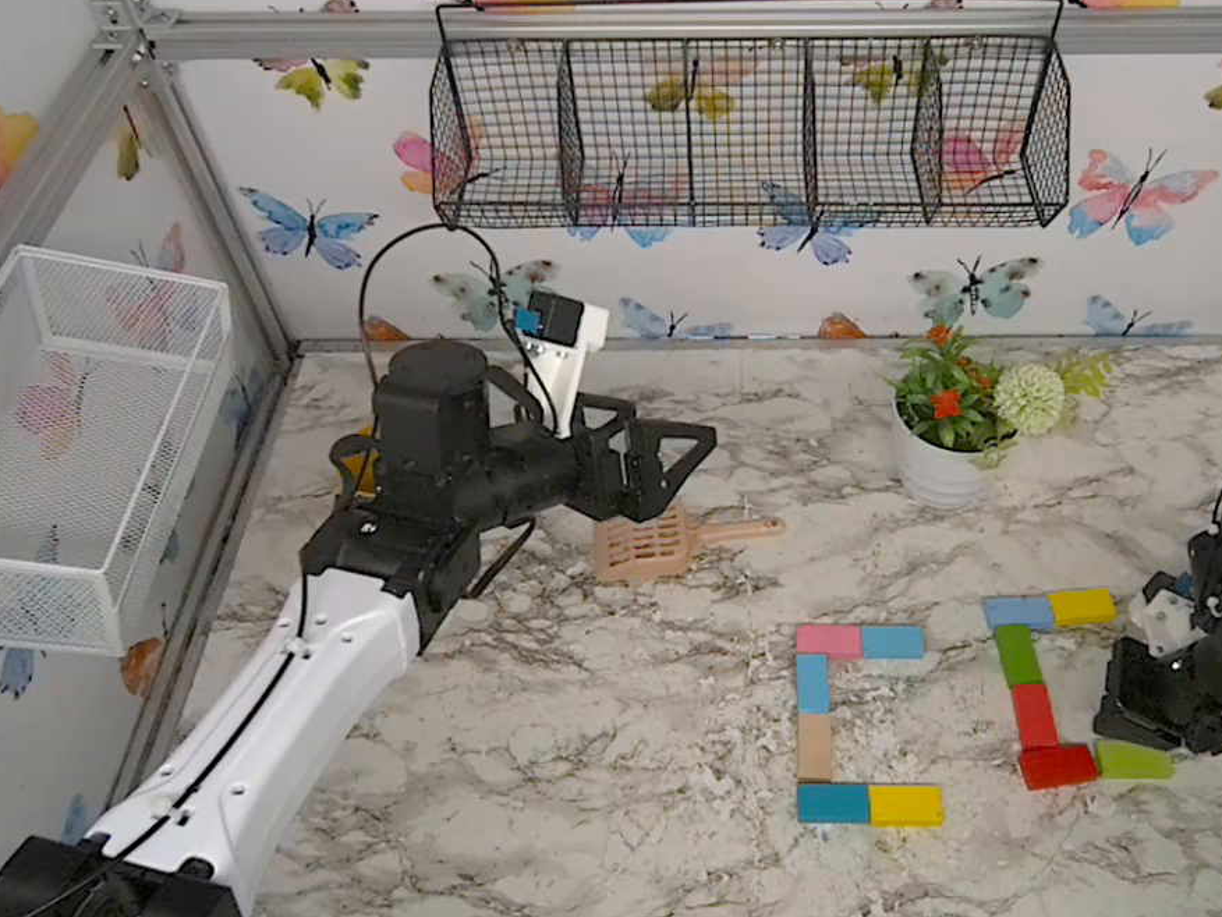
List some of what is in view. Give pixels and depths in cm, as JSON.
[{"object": "natural wood building block", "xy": [815, 735], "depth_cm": 92.1}, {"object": "green flat building block", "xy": [1019, 655], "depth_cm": 98.8}, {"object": "yellow long building block", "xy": [1095, 605], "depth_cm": 99.5}, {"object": "red flat building block", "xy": [1037, 723], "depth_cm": 93.6}, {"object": "small yellow building block", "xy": [886, 806], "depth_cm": 88.2}, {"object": "sky blue short block", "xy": [878, 643], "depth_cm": 98.4}]
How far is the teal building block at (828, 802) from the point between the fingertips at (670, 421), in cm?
36.4
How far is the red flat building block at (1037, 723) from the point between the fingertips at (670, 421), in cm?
44.5
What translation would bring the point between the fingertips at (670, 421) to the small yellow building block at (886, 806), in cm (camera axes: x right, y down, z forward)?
17.5, 32.1, 10.9
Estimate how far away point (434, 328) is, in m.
1.262
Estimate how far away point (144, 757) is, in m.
0.970
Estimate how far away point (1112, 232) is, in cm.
116.0
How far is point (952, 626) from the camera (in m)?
0.996
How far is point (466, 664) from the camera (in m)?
0.974
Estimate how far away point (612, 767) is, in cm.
91.0
